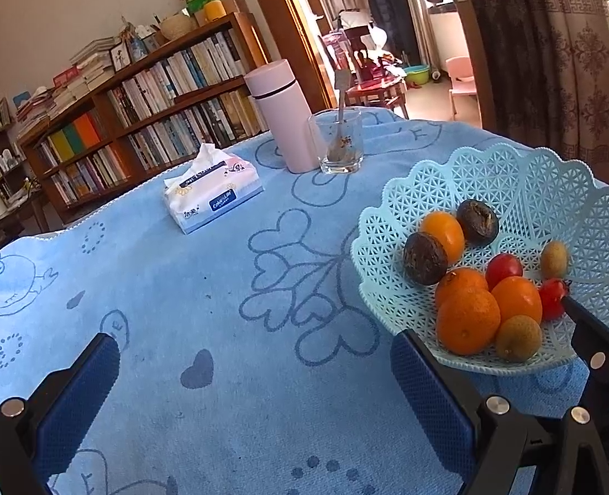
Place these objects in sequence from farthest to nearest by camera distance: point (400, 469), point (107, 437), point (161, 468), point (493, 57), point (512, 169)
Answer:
point (493, 57) > point (512, 169) > point (107, 437) > point (161, 468) > point (400, 469)

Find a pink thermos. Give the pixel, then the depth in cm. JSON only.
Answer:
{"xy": [278, 122], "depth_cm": 43.8}

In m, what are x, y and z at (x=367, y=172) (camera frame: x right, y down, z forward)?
(0.081, -0.093, 0.416)

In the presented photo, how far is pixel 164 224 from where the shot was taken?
0.47 m

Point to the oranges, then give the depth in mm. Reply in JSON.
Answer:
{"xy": [468, 321], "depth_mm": 168}

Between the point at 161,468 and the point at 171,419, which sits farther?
the point at 171,419

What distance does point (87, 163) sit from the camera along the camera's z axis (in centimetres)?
161.9

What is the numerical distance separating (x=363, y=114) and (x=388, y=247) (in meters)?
0.36

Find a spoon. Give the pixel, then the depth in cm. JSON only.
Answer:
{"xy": [336, 144], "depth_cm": 42.8}

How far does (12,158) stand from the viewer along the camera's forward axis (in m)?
1.77

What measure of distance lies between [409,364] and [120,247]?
46.4 centimetres

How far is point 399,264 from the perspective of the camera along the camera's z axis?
10.21 inches

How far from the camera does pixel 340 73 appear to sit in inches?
17.35

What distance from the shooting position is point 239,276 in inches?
13.06

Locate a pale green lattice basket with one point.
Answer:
(590, 205)

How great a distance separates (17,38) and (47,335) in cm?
224.1

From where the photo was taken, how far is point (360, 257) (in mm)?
235

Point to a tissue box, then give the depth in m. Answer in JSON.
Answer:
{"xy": [211, 196], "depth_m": 0.429}

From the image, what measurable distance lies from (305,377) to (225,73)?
4.396 feet

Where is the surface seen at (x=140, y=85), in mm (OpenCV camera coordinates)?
(-738, -754, 1315)

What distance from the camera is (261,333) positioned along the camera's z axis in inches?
10.41

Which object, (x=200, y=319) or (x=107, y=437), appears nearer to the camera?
(x=107, y=437)
